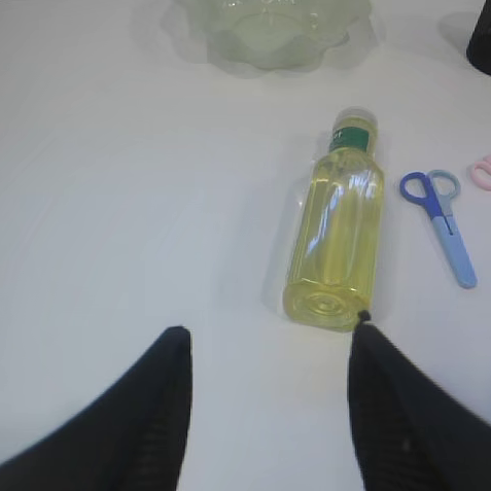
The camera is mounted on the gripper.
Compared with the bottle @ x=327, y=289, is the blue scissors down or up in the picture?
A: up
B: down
A

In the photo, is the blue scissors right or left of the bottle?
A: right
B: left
A

